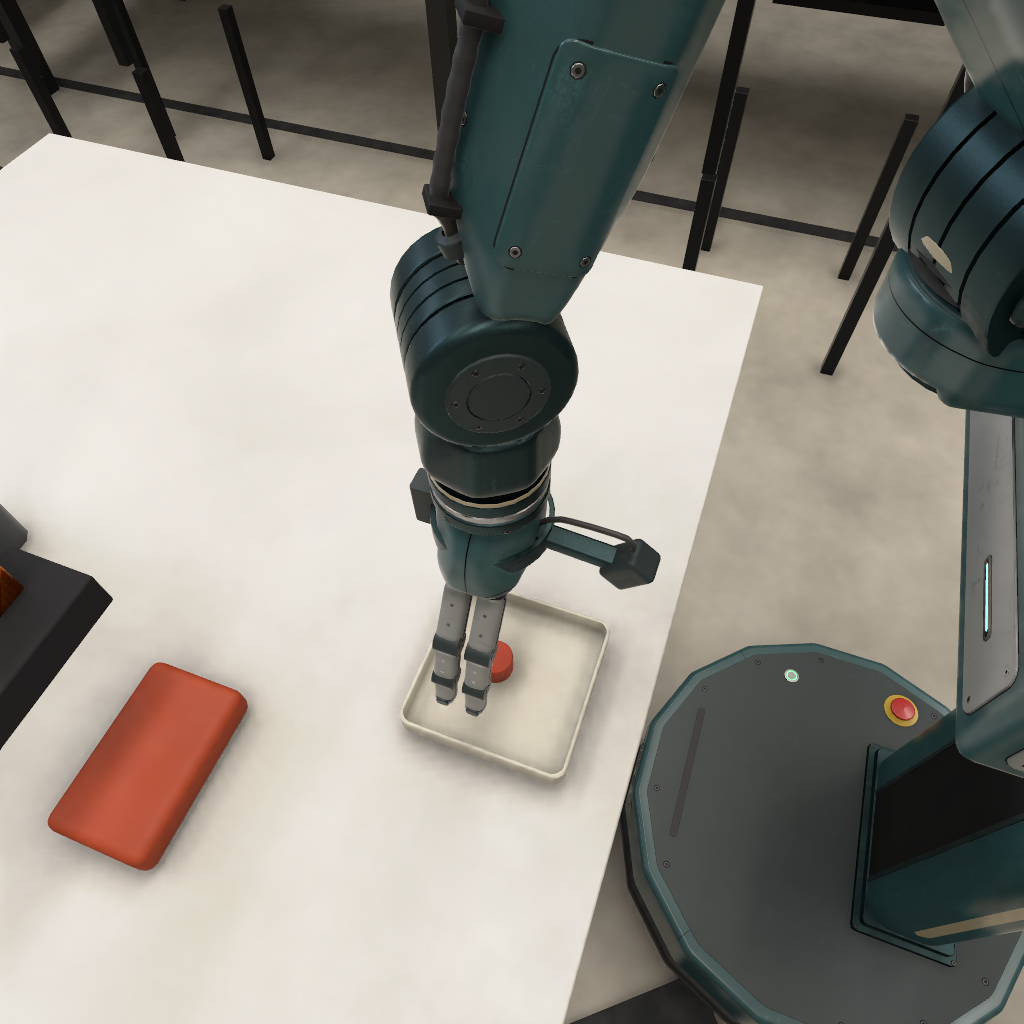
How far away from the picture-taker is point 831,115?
2.488m

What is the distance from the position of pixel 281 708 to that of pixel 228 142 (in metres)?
2.437

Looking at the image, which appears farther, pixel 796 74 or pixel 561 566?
pixel 796 74

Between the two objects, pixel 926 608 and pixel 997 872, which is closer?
pixel 997 872

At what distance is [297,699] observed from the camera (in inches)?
22.79

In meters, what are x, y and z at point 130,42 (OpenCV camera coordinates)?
(-1.141, -1.404, 2.208)

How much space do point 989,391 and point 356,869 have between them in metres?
0.474

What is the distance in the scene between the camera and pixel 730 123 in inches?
70.48

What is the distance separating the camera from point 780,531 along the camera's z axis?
155.0 cm

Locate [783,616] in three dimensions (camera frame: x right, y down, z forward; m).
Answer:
(0.529, 0.204, 1.439)

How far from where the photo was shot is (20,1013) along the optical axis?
0.465m

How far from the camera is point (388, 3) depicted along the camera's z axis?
3026 millimetres

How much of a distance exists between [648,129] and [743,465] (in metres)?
1.525

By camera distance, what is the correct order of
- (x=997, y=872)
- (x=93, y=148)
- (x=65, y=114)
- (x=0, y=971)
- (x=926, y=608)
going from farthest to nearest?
(x=65, y=114) > (x=926, y=608) > (x=93, y=148) > (x=997, y=872) > (x=0, y=971)

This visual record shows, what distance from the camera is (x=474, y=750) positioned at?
0.533 metres

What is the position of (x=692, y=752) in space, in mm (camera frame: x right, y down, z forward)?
(257, 343, 1052)

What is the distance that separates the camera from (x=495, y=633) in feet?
1.325

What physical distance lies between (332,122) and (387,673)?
2.453 metres

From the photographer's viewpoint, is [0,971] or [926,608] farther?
[926,608]

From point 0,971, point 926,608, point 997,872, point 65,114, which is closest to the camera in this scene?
point 0,971

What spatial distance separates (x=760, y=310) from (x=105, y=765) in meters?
1.844

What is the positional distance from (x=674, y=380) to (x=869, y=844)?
2.210 feet

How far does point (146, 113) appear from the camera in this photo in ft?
8.375
